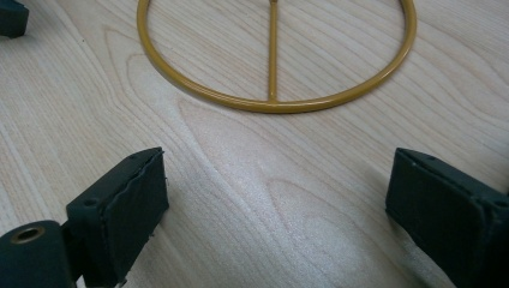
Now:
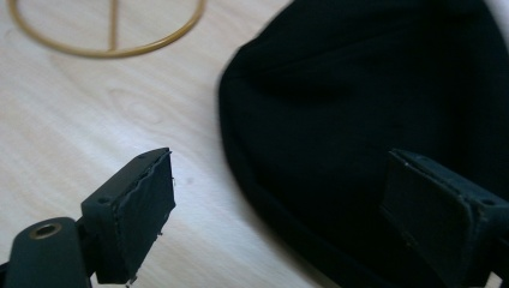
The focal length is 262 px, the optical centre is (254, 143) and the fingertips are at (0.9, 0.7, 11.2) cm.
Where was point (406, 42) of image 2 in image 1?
out of view
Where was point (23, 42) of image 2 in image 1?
[147, 74]
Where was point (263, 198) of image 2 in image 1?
out of view
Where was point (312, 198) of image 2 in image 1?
out of view
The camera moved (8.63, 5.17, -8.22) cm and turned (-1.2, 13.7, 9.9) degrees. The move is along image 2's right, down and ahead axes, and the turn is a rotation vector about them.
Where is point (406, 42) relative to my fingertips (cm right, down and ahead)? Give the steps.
In image 1: out of view, so can't triangulate
Estimated depth ≈ 14.1 cm
Right of the camera = (x - centre x) · depth / focal length = (406 - 254) · 14.1 / 262 = 8.2 cm
Down from the camera = (y - centre y) · depth / focal length = (42 - 143) · 14.1 / 262 = -5.4 cm
Offset = (right, down, depth) - fingertips = (8.2, -5.4, 14.1) - (0.9, 0.7, 11.2) = (7.3, -6.1, 2.9) cm
Would the fingertips close on that exact spot? no
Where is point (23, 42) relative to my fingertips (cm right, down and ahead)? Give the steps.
In image 1: (147, 74)
Lens distortion: small
Without the rotation = (147, 74) rotated by (1.2, -13.7, -9.9) degrees = (50, 86)
Disparity in y = 86 - 42 = 44 px
Pixels from centre = 86 - 143 = -57 px
Depth = (focal length · move down - pixels from centre · move ahead) / disparity = (262 · 5.17 - (-57) · (-8.22)) / 44 = (1354.54 - 468.54) / 44 = 886 / 44 = 20.1 cm
Right of the camera ≈ -17.9 cm
Down from the camera ≈ -7.8 cm
Offset = (right, down, depth) - fingertips = (-17.9, -7.8, 20.1) - (0.9, 0.7, 11.2) = (-18.8, -8.5, 8.9) cm
Would the fingertips close on that exact spot? no
